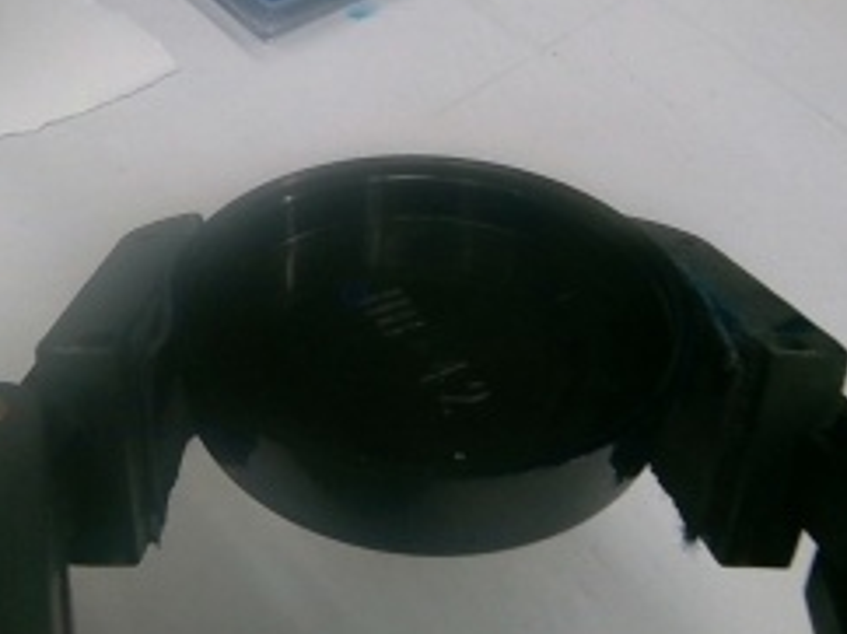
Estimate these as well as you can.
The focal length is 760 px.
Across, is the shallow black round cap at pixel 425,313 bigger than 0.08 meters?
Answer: no
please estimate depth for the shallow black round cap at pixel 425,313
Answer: 0.104 meters
